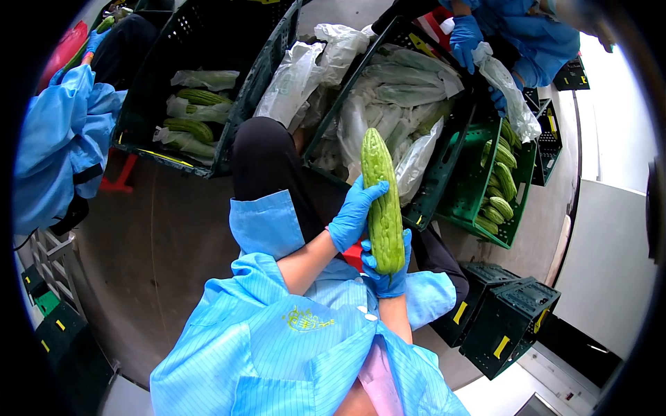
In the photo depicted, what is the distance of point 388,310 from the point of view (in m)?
0.417

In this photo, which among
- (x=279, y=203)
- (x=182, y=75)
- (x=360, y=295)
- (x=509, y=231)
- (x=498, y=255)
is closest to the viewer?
(x=279, y=203)

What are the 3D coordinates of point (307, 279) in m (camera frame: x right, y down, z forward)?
(-0.054, 0.120, 0.356)

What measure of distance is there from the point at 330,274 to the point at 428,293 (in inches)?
11.46

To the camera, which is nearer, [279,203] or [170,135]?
[279,203]

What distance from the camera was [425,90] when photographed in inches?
24.51

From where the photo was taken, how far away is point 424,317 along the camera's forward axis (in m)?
0.492

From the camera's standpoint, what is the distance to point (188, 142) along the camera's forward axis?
1.950 feet

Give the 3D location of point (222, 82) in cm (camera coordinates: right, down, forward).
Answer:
(-42.4, -47.2, 59.8)

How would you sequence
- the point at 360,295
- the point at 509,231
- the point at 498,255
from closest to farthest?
the point at 360,295 → the point at 509,231 → the point at 498,255

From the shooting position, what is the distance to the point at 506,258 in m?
1.205

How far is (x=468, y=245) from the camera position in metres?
1.066

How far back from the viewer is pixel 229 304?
0.230m

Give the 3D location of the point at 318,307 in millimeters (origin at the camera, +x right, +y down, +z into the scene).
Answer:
(-29, 144, 293)

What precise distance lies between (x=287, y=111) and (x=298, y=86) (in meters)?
0.090

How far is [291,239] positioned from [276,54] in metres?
0.589

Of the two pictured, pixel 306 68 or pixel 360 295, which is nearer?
pixel 360 295

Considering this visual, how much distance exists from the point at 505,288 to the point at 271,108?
1.248 m

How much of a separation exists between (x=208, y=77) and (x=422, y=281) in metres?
0.967

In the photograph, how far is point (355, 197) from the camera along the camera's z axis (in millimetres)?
389

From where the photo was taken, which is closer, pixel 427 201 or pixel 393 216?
pixel 393 216

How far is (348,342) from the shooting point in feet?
0.716

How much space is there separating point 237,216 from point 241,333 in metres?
0.210
